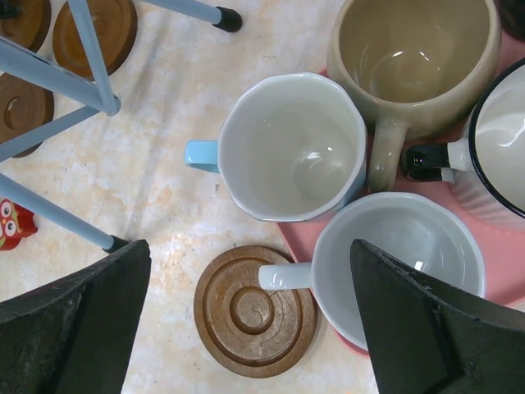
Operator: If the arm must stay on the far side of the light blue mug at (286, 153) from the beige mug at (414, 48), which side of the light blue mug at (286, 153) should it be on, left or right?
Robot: Left
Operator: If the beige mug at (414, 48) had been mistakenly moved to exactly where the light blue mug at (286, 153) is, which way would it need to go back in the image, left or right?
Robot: Right
